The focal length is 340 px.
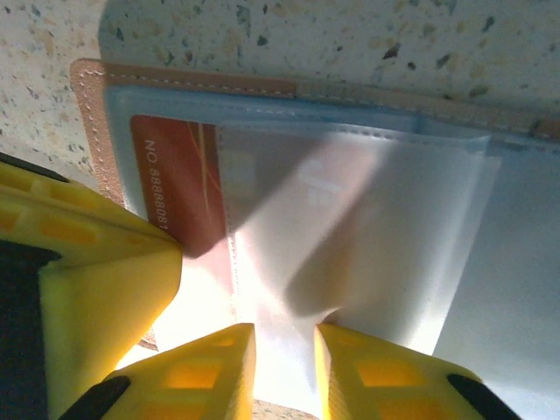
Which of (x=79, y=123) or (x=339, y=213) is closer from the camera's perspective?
(x=339, y=213)

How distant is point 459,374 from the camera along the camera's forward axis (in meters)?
0.06

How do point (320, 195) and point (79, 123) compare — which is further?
point (79, 123)

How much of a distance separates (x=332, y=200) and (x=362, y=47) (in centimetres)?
3.1

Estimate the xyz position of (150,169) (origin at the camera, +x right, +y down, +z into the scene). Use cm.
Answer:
(-3.3, -1.1, 8.6)

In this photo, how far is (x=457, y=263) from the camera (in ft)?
0.25

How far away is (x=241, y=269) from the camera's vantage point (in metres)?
0.10

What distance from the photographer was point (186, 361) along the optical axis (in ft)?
0.23

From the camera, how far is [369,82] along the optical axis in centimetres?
6.7

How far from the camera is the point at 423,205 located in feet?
0.23

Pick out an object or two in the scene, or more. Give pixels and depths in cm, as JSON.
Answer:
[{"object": "red credit card", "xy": [179, 185], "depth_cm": 8.5}, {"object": "open tan card holder", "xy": [200, 88], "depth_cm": 8.0}]

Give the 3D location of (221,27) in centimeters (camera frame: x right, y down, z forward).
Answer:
(-1.3, -3.9, 7.2)

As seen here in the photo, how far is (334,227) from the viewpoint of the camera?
0.260 feet

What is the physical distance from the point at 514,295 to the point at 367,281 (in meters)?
0.03

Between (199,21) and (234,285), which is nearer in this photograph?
(199,21)

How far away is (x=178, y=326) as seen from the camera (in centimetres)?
12.0
